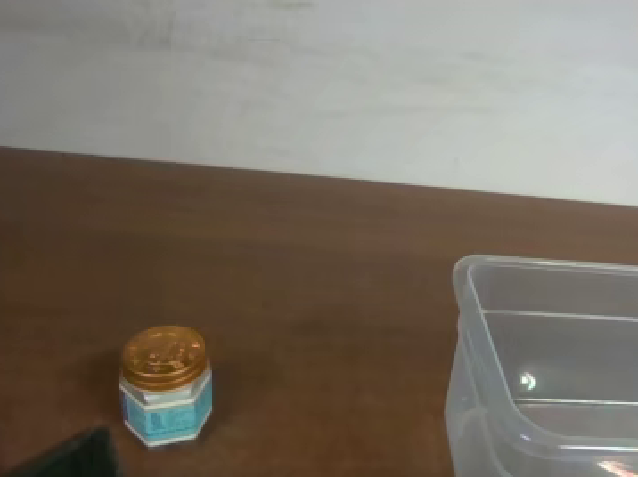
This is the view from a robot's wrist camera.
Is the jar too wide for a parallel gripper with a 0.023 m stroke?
Yes

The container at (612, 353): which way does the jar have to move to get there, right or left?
right

